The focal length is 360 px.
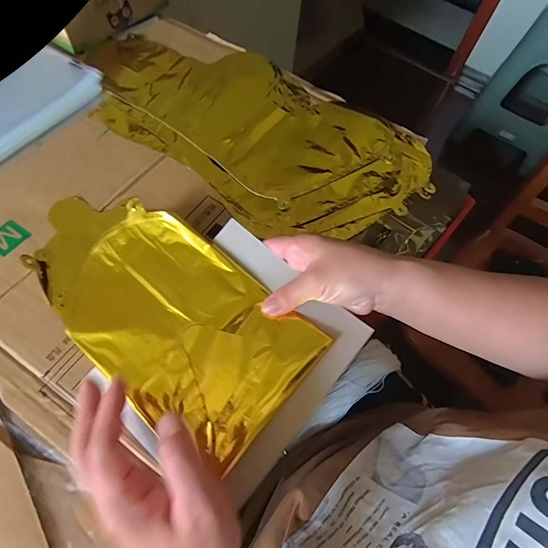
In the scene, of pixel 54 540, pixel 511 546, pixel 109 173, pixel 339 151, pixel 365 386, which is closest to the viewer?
pixel 511 546

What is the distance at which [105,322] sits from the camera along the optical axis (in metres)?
0.322

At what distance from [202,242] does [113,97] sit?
279mm

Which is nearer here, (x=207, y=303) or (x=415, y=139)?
(x=207, y=303)

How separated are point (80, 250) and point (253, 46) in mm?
1277

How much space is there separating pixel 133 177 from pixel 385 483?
399mm

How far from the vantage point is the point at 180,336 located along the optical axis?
1.025 feet

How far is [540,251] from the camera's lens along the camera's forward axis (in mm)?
904

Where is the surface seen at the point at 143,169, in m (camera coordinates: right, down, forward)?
(-0.149, -0.120, 0.416)

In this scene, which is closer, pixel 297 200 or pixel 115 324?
pixel 115 324

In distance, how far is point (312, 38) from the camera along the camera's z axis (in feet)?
5.664

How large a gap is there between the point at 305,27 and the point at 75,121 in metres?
1.619

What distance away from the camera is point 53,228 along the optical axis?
1.223ft

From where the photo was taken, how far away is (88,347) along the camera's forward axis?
0.310 m

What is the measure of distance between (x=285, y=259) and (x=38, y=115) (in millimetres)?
365

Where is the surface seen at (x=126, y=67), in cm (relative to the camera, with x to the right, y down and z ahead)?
(-20.1, -28.3, 49.6)

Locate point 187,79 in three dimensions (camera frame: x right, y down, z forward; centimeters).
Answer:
(-12.0, -26.8, 49.9)

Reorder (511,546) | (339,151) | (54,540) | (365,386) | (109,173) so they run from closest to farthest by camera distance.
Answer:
(511,546)
(54,540)
(109,173)
(339,151)
(365,386)

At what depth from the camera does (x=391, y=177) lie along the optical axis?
0.442 metres

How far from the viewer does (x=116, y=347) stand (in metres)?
0.311

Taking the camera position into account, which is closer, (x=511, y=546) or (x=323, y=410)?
(x=511, y=546)

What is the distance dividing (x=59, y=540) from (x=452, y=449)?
30.4 cm

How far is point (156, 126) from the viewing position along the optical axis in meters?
0.449
